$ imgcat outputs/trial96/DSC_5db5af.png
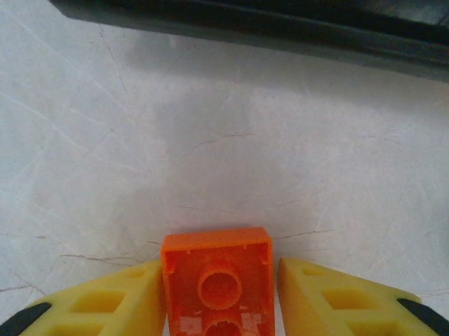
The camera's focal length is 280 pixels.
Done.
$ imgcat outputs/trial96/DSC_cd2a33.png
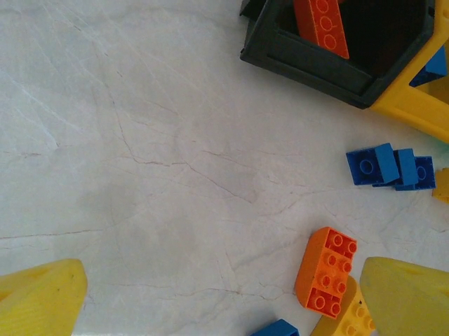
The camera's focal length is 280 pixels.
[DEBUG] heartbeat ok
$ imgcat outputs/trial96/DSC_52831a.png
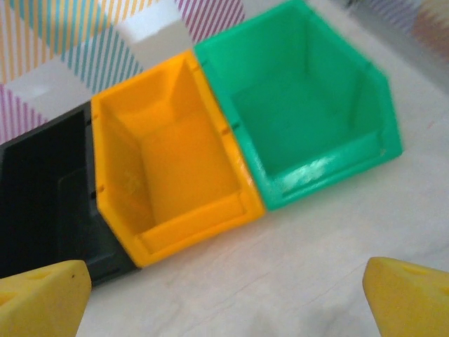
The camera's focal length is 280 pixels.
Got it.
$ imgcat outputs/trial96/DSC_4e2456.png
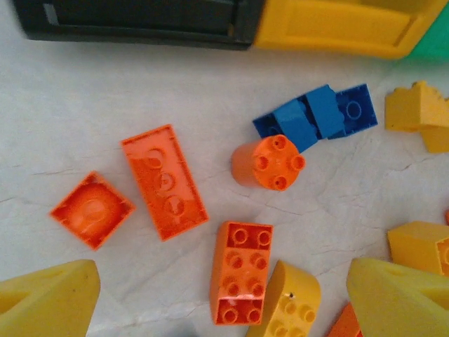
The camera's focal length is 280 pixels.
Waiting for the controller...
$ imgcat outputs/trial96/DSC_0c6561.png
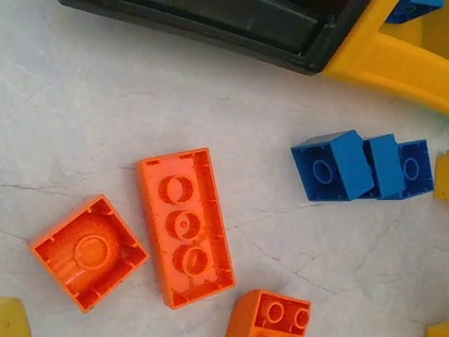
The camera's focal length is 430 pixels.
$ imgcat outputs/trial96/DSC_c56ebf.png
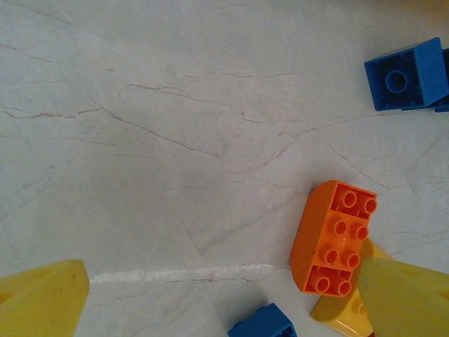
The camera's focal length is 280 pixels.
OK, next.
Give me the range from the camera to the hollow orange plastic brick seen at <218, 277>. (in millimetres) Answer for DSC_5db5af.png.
Roughly 81 mm
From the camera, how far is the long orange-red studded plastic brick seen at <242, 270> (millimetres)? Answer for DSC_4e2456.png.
Roughly 170 mm
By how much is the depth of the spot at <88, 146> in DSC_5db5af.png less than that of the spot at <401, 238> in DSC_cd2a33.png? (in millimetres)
185 mm
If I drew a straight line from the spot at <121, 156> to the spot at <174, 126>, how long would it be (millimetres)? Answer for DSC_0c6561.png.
Roughly 29 mm
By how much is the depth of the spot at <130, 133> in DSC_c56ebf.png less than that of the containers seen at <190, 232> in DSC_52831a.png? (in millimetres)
105 mm
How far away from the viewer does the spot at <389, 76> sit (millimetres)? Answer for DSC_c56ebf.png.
Roughly 158 mm
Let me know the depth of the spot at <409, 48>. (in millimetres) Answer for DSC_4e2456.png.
Roughly 190 mm
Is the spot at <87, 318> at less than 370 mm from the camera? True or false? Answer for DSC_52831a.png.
True
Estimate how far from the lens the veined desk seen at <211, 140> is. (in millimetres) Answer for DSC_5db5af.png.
Roughly 86 mm
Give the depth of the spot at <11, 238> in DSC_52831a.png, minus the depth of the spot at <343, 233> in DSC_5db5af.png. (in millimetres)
166 mm
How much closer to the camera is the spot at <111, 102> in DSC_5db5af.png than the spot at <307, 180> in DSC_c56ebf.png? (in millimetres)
80 mm
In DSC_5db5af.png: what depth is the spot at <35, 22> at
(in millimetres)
Roughly 78 mm
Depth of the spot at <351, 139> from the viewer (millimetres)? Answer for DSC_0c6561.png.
Roughly 210 mm
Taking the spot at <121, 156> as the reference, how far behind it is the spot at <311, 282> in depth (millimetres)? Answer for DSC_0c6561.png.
Roughly 46 mm
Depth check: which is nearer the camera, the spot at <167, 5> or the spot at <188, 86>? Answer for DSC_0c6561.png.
The spot at <167, 5>
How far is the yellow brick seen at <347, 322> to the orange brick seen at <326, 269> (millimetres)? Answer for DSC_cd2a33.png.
Roughly 46 mm
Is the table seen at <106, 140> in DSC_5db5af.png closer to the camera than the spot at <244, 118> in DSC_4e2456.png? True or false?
True
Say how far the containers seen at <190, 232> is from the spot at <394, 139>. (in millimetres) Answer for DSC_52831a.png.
Roughly 182 mm
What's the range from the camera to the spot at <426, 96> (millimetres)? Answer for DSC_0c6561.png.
Roughly 234 mm
